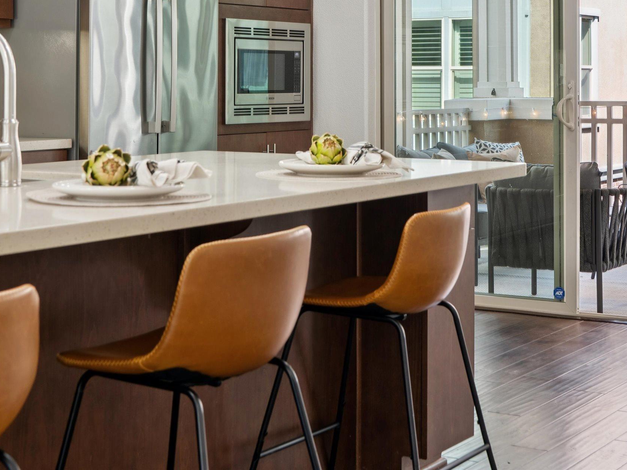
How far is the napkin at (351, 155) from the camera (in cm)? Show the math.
Opposite edges: (295, 155), (405, 162)
Physical size: about 31.5 cm
Size in pixels = sqrt((405 - 295)^2 + (162 - 155)^2) = 110 px
Focal length: about 1270 px
Depth = focal length * physical size / size in pixels = 1270 * 31.5 / 110 = 363.7 cm
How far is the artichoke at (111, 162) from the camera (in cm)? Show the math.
Opposite edges: (82, 166), (131, 166)
Physical size: about 11.4 cm
Size in pixels = 131 - 82 = 49 px
Depth = focal length * physical size / size in pixels = 1270 * 11.4 / 49 = 295.5 cm
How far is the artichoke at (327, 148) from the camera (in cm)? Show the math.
Opposite edges: (309, 149), (344, 149)
Physical size: about 10.1 cm
Size in pixels = 344 - 309 = 35 px
Depth = focal length * physical size / size in pixels = 1270 * 10.1 / 35 = 366.5 cm
